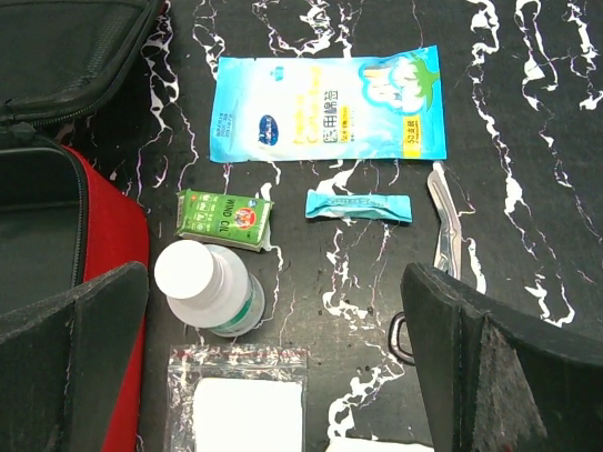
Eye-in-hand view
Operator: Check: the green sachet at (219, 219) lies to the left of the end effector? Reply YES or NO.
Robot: YES
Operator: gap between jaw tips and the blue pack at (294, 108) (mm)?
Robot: 209mm
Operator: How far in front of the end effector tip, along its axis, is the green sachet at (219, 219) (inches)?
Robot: 4.3in
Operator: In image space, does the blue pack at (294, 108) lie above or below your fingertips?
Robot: above
